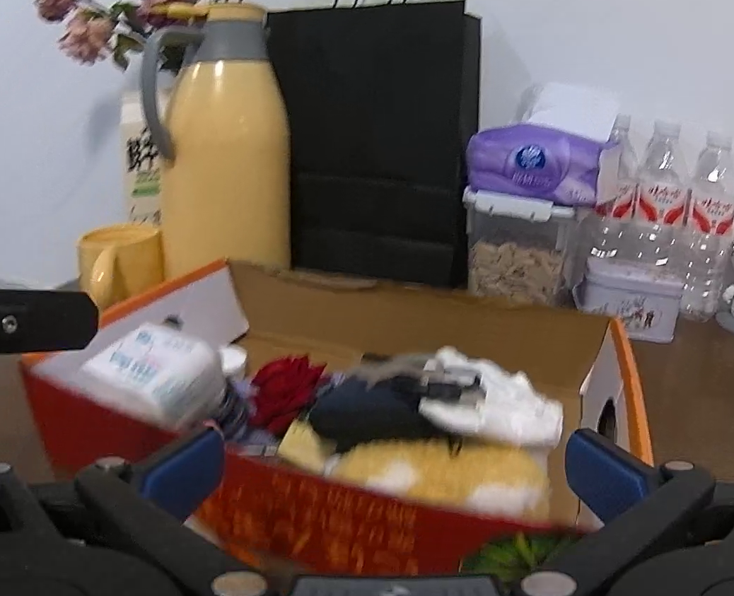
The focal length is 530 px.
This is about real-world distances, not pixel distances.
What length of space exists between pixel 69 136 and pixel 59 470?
0.821m

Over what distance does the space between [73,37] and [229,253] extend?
0.347 metres

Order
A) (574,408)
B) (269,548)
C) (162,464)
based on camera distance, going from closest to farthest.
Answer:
(162,464)
(269,548)
(574,408)

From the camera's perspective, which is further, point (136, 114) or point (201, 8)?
point (136, 114)

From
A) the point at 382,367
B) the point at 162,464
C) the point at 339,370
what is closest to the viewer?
the point at 162,464

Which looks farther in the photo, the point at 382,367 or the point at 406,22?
the point at 406,22

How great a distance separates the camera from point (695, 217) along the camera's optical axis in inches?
19.65

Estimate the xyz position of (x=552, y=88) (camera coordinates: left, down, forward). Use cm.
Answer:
(-20.1, -23.2, 52.0)

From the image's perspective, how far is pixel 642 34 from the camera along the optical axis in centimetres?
49.7

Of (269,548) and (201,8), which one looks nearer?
(269,548)

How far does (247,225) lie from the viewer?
0.500 metres

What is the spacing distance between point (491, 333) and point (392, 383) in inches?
6.14

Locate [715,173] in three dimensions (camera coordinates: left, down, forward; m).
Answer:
(-0.392, -0.144, 0.489)

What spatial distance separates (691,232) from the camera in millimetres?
506

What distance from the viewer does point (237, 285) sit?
453 mm

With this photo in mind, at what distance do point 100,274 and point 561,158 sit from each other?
0.444 m

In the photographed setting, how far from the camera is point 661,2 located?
1.554ft

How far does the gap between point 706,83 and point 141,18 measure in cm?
65.8

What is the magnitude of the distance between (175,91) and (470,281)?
1.191ft

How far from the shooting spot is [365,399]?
0.248 m

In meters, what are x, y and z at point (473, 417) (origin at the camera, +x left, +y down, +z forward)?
(-0.045, 0.051, 0.218)

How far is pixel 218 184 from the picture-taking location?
47.8 centimetres

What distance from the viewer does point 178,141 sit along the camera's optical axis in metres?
0.461
